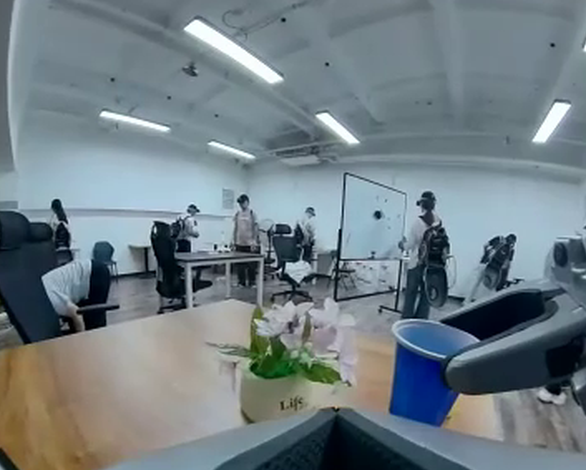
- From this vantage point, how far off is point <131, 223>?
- roughly 17.0 feet
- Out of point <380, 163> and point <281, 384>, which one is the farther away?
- point <380, 163>
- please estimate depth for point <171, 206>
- roughly 19.0 feet
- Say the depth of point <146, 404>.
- roughly 1.1 feet
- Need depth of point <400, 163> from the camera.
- roughly 17.3 feet
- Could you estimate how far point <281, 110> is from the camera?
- roughly 15.2 feet
